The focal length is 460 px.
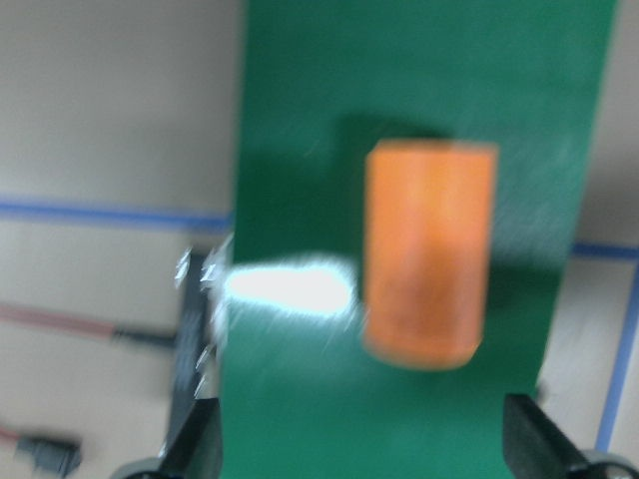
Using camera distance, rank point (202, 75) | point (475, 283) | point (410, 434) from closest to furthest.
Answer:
point (475, 283), point (410, 434), point (202, 75)

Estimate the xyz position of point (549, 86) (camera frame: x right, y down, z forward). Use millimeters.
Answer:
(95, -65, 192)

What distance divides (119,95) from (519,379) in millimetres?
255

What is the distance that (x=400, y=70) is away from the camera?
0.19m

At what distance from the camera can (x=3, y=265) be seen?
0.27 m

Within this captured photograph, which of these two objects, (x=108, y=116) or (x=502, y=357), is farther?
(x=108, y=116)

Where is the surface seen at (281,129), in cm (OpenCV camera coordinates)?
(-1.7, -4.7, 19.5)

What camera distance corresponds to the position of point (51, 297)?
0.28 metres

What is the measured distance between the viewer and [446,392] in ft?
0.72

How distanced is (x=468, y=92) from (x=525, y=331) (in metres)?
0.11

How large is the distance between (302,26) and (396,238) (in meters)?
0.09

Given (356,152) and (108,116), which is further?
(108,116)

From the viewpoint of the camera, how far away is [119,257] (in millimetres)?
274

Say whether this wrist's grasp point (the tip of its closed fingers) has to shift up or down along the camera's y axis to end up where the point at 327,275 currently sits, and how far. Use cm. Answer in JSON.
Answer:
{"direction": "up", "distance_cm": 4.2}

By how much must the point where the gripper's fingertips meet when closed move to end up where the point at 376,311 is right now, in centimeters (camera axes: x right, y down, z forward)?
(0.9, -2.9, 2.5)

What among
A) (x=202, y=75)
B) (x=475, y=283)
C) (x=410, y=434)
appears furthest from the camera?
(x=202, y=75)

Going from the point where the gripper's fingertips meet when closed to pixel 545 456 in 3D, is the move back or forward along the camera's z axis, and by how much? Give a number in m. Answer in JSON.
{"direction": "back", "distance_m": 0.044}

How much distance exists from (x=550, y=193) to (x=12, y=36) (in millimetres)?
284

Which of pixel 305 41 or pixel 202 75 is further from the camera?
pixel 202 75

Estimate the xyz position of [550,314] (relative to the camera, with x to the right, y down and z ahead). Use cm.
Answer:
(10.5, 3.4, 21.2)

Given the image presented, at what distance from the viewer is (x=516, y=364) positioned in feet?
0.71

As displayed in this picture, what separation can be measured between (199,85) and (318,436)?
0.641 ft

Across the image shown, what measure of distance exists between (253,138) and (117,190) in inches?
4.50

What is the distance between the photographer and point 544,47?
189 mm

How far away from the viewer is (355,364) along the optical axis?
0.22 metres

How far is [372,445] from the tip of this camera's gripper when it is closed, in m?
0.08

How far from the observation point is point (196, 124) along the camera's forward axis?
0.26m
